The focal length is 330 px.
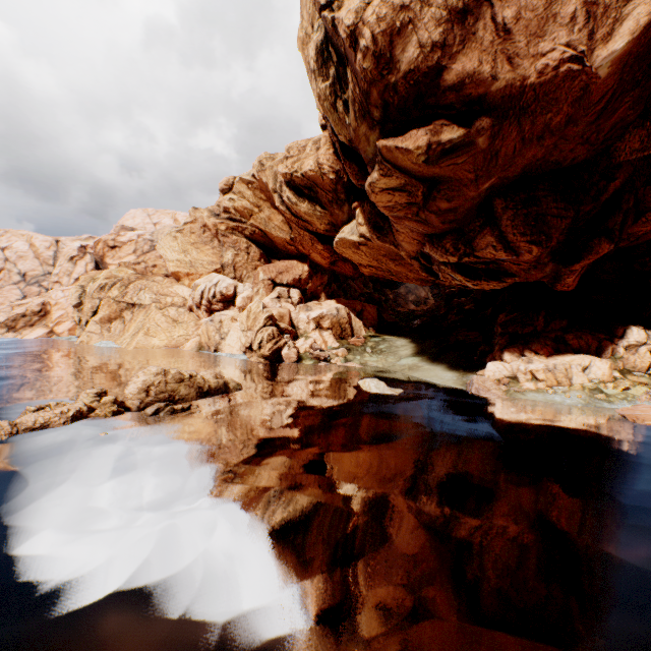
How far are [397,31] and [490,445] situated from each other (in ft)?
81.1

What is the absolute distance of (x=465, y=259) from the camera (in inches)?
1211

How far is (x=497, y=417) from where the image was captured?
75.2 ft

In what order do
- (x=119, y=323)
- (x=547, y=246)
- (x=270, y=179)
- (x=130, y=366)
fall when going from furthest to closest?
(x=119, y=323) > (x=270, y=179) > (x=130, y=366) > (x=547, y=246)

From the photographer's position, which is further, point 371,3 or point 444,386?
point 444,386

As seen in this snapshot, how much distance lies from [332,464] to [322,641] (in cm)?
817

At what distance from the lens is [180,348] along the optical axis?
5619 centimetres

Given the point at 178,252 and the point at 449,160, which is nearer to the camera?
the point at 449,160

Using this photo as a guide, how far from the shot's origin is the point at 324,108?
1033 inches

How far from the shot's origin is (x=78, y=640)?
6793 mm

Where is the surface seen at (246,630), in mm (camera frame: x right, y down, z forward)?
(-1730, 6687, 7145)

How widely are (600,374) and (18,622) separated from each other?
3944 centimetres

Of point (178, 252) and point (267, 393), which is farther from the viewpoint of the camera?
point (178, 252)

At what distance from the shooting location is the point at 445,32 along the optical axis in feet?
62.6

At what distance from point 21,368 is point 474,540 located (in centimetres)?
4489

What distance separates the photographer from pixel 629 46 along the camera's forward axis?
57.0ft

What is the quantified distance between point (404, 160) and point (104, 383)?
31.2 metres

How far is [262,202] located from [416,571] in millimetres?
57136

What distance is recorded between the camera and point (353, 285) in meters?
66.7

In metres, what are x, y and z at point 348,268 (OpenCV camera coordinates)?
(4.09, -10.27, 58.19)

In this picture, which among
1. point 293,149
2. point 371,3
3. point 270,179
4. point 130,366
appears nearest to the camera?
point 371,3

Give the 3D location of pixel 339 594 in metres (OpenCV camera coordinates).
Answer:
(0.34, 6.72, 8.12)

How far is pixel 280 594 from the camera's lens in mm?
8078
